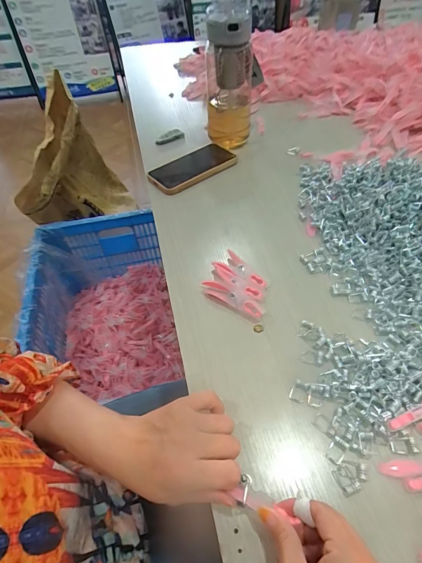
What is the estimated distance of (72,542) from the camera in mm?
242

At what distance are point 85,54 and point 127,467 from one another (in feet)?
9.34

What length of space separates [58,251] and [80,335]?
27.6cm

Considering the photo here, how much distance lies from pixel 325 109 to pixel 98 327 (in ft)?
2.82

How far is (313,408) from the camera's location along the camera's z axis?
30.2cm

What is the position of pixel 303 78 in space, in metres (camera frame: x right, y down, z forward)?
(0.213, -0.460, 0.765)

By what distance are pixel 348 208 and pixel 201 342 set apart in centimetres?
29.0

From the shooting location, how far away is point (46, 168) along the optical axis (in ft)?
3.52

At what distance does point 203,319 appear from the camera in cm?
38.6

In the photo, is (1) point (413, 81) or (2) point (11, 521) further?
(1) point (413, 81)

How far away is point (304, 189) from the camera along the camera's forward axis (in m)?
0.53

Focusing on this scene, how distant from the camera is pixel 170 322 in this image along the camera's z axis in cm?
103.2

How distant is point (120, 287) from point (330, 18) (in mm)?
1064

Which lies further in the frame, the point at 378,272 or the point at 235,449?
the point at 378,272

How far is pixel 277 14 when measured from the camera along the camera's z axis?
2.24 m

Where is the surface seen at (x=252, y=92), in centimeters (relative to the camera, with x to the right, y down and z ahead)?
(9.7, -42.4, 76.0)

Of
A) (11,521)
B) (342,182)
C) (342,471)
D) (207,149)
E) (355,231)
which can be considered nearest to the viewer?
(11,521)

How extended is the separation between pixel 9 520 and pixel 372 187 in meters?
0.53

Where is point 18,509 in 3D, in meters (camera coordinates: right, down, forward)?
(-0.128, 0.152, 0.199)

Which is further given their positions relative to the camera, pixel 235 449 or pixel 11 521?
pixel 235 449

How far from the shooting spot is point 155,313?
1047 millimetres

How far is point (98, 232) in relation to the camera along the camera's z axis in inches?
42.66

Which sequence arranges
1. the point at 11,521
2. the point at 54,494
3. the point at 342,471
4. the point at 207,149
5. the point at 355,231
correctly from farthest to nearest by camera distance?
the point at 207,149
the point at 355,231
the point at 342,471
the point at 54,494
the point at 11,521
